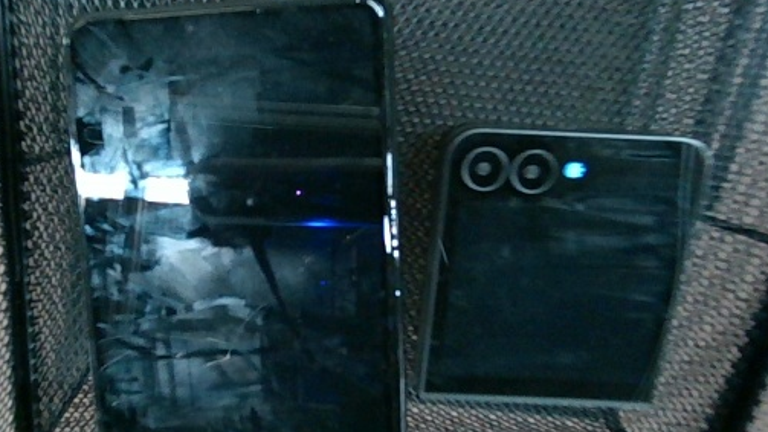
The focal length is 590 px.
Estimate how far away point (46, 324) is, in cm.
20.6
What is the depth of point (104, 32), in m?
0.13
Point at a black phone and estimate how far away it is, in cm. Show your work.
Location: (562, 231)
Edges: (557, 402), (571, 134)
Apparent size = sqrt((571 - 557)^2 + (402 - 134)^2) = 268 px
True size ≈ 7.9 cm
Distance from the camera = focal length * true size / apparent size = 590 * 7.9 / 268 = 17.4 cm
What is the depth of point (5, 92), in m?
0.17
